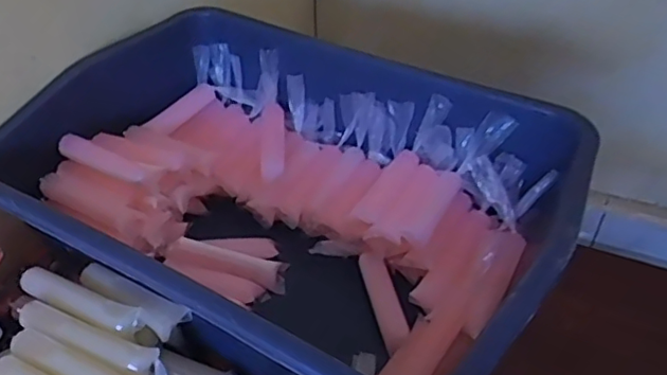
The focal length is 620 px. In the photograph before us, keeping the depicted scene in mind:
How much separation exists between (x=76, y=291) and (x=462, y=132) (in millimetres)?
395

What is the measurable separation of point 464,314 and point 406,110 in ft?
0.72

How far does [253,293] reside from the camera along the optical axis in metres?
0.59

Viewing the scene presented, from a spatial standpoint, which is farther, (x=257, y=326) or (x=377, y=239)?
(x=377, y=239)

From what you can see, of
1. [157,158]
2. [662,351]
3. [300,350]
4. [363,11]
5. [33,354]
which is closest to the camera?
[300,350]

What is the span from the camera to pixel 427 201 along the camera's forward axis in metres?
0.67

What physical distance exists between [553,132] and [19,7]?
0.51 m

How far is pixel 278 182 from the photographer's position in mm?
650

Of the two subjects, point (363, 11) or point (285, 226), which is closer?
point (285, 226)

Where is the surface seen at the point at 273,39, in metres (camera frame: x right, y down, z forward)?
(-0.068, -0.163, 0.696)

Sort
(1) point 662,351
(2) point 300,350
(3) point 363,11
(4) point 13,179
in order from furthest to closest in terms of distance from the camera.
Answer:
(3) point 363,11 → (1) point 662,351 → (4) point 13,179 → (2) point 300,350

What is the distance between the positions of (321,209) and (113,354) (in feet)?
0.86

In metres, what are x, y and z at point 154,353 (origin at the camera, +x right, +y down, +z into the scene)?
(-0.140, 0.129, 0.461)

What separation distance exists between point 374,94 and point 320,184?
10.9 cm

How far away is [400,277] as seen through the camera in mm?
608

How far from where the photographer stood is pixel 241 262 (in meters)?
0.61

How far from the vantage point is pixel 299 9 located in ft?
3.87

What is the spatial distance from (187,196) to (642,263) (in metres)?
0.82

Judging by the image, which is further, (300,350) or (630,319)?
(630,319)

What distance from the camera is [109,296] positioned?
1.645 feet

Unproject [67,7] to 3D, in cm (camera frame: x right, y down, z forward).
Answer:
(-26.6, -18.0, 60.9)

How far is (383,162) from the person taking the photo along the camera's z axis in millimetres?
685

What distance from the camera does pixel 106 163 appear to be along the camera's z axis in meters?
0.60
